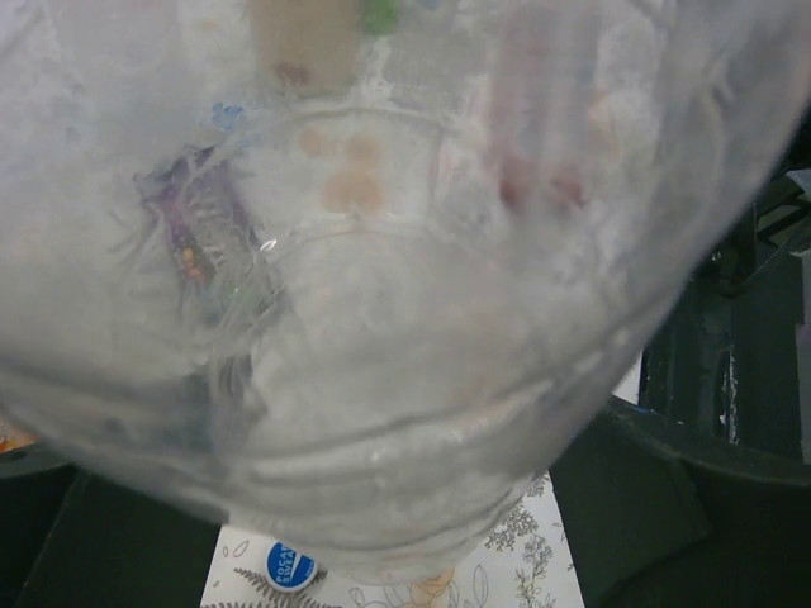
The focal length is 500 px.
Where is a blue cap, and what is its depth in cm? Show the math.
Position in the image: (289, 564)
Edge pixels: (265, 559), (310, 582)
Span in pixels = √((310 - 265)² + (582 - 559)²) = 51 px
True span ≈ 2.6 cm
Depth = focal length · true span / span in pixels = 500 · 2.6 / 51 = 25.5 cm
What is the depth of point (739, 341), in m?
0.372
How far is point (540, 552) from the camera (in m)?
0.293
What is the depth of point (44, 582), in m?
0.068
